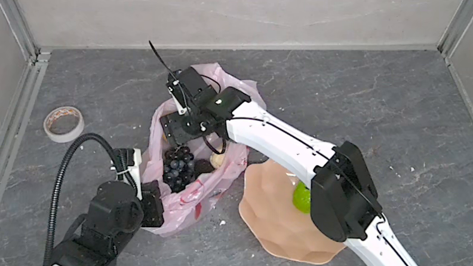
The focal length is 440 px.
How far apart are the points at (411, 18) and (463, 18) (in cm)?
12.9
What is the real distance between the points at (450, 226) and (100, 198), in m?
0.72
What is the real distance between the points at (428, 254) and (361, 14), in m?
0.61
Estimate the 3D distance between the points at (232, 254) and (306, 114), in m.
0.40
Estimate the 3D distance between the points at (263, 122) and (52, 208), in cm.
33.4
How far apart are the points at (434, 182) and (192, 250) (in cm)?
55.6
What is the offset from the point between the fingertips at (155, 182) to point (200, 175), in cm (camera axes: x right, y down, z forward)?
9.0, -1.6, -1.1
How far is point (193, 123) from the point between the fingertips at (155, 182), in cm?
14.6
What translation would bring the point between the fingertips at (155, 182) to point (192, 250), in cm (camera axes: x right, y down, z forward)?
7.1, 14.1, 1.8
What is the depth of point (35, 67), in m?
1.23
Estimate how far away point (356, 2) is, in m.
1.15
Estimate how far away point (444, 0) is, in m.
1.15
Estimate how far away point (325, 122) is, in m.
1.08
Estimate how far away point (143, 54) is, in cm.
122.0
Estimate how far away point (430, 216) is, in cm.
92.7
